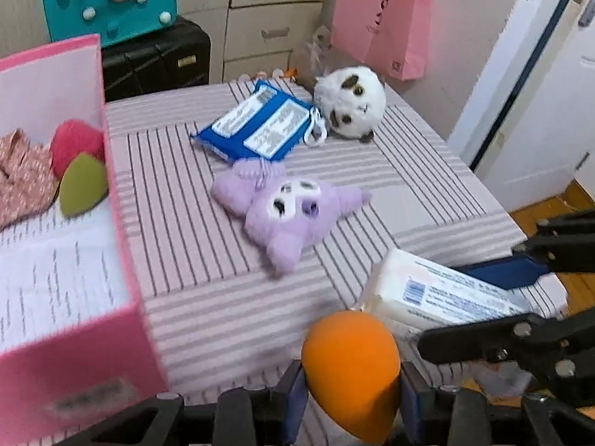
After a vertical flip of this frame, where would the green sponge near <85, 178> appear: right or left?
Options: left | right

left

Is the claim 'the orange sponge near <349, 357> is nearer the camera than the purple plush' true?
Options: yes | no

yes

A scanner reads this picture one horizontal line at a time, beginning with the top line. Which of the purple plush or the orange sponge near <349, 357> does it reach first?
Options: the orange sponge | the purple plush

the purple plush

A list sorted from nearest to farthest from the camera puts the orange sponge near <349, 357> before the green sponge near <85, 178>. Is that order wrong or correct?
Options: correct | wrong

correct

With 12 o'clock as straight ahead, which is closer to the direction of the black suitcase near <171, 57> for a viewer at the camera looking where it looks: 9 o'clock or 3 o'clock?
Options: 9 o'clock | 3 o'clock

9 o'clock

